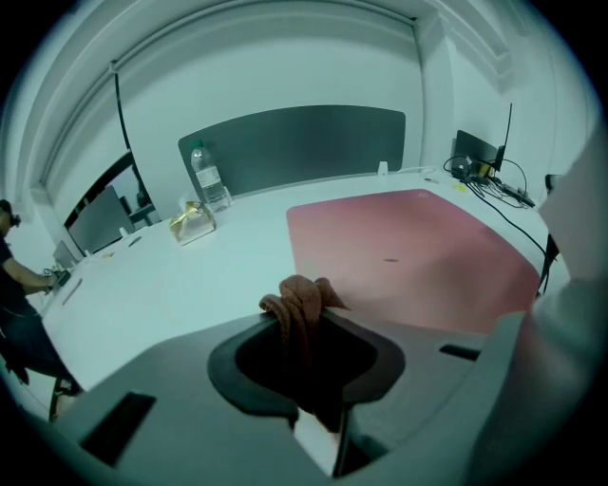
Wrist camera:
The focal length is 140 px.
1. Work out how far the spot at [251, 193] is from the camera's viewpoint.
A) 24.1 cm B) 46.3 cm
B
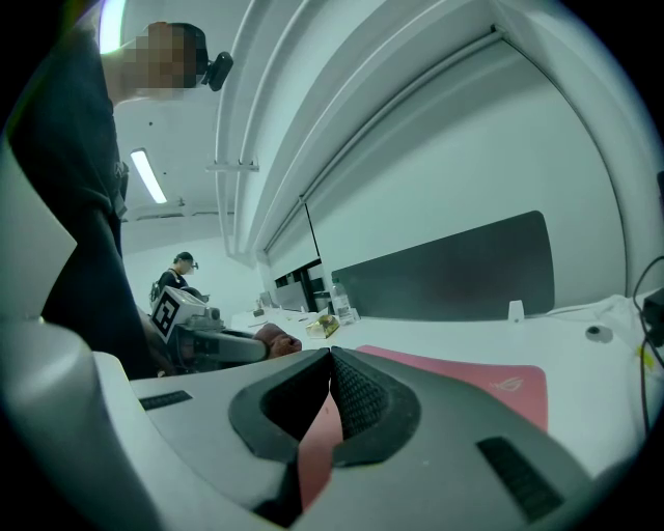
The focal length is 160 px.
2. Work out how far the spot at [471, 305] is from the camera's viewpoint.
A) 63.9 cm B) 17.7 cm C) 33.6 cm
C
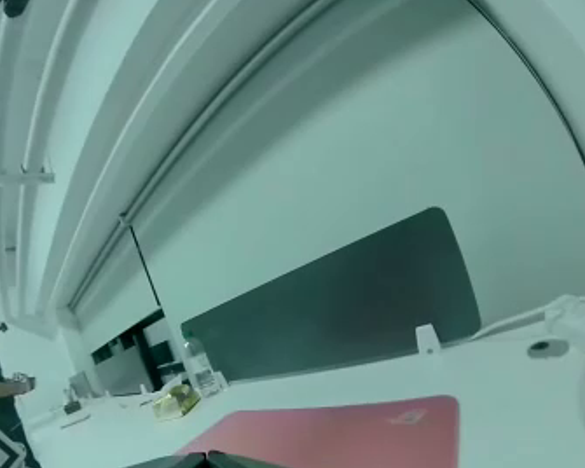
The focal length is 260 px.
3. Work out how far the spot at [208, 151] is from the camera's viewpoint.
A) 813.8 cm B) 108.2 cm C) 212.0 cm D) 415.4 cm
B
